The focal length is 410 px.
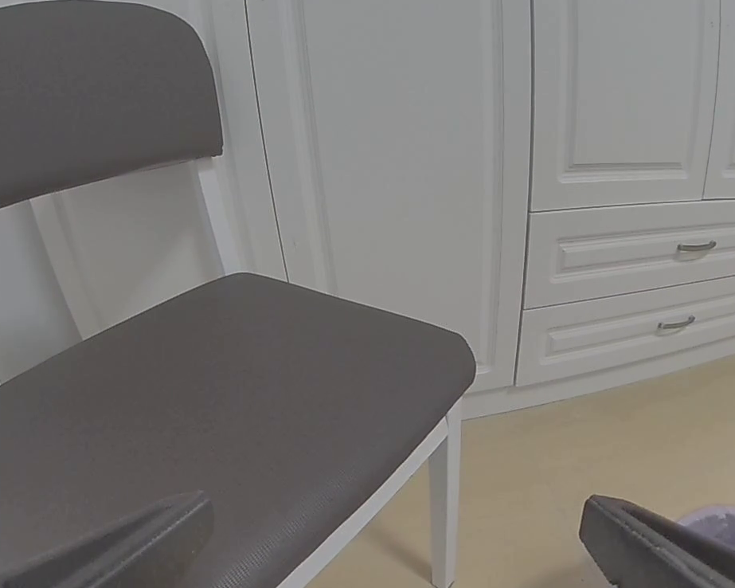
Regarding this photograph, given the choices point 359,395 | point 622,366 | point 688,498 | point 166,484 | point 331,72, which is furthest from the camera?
point 622,366

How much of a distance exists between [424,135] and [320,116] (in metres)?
0.15

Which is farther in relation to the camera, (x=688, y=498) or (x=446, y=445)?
(x=688, y=498)

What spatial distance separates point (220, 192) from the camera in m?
0.58

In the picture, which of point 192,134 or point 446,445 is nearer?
point 446,445

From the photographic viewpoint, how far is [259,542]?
196mm

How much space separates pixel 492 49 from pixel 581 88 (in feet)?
0.53

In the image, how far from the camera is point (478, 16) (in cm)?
50.2

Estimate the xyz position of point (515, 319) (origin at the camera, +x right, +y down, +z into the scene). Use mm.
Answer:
(272, 47, 730)

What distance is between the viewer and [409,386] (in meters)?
0.30

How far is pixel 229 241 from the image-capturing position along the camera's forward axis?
55.8cm

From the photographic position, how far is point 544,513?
0.62 metres

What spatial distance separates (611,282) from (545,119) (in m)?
0.34

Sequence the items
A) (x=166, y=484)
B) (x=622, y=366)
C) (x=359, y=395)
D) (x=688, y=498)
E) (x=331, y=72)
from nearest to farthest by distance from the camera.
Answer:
1. (x=166, y=484)
2. (x=359, y=395)
3. (x=331, y=72)
4. (x=688, y=498)
5. (x=622, y=366)

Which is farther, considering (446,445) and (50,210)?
(50,210)

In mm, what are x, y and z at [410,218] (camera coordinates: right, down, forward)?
(65, -116, 629)

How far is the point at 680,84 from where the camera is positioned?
55.7 cm

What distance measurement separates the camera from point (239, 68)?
1.671 ft

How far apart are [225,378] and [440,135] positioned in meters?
0.45

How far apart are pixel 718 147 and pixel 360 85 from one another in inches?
27.08

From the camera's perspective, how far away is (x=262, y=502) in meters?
0.22

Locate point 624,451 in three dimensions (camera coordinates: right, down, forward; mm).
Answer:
(506, 313, 697)

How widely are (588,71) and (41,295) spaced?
1065 millimetres
